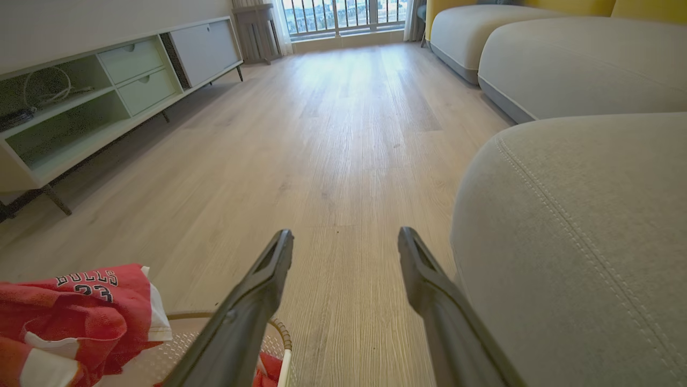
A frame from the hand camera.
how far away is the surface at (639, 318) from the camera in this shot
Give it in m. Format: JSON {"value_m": 0.167}
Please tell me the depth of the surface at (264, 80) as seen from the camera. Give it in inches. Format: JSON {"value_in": 95.7}
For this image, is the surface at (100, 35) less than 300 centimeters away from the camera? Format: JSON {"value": true}
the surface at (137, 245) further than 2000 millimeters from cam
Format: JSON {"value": false}
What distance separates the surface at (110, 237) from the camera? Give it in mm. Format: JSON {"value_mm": 880}
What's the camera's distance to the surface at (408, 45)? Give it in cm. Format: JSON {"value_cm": 298.2}
